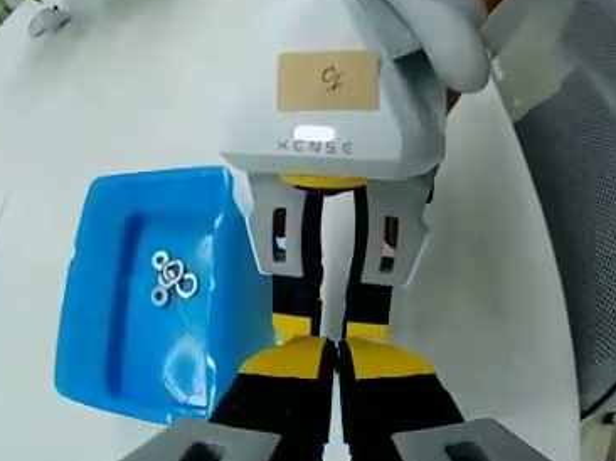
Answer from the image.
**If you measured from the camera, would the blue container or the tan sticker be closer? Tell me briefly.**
Should be the tan sticker.

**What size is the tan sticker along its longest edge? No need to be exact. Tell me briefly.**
25 millimeters.

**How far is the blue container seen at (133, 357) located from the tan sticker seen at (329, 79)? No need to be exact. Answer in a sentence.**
That's roughly 245 millimeters.

